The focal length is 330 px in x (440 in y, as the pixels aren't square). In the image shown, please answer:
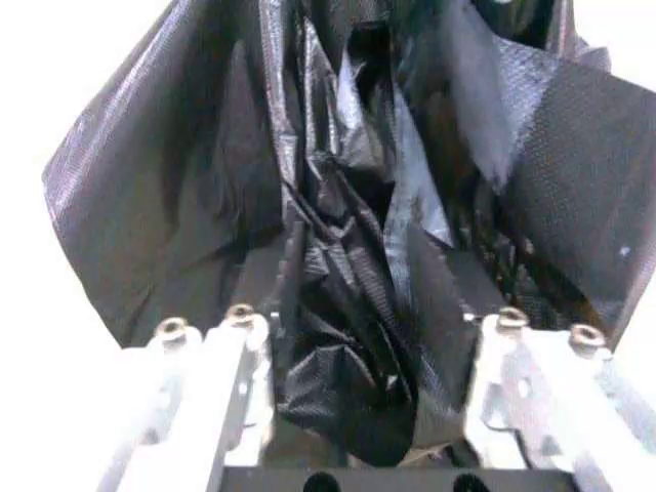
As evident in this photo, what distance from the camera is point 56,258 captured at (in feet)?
0.586

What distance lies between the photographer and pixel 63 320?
0.190 meters

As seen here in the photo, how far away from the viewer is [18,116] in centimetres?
15.4

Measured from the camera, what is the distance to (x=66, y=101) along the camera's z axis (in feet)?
0.518

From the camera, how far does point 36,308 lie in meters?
0.183

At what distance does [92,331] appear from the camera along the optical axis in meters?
0.198

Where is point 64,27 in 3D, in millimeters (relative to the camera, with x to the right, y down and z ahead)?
(-119, -75, 149)

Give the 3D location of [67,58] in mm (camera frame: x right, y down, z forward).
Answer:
(-121, -66, 153)

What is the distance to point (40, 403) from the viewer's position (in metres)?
0.202

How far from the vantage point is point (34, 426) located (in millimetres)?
206

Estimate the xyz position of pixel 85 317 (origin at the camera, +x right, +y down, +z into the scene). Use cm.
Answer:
(-14.2, 3.0, 19.4)

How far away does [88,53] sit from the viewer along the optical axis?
15.5 centimetres
